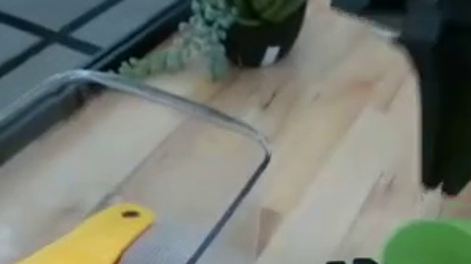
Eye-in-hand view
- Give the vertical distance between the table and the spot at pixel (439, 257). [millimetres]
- approx. 23 mm
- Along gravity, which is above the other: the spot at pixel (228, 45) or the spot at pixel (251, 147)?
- the spot at pixel (228, 45)
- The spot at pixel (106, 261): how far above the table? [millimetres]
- approx. 57 mm
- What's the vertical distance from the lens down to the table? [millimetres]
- approx. 284 mm
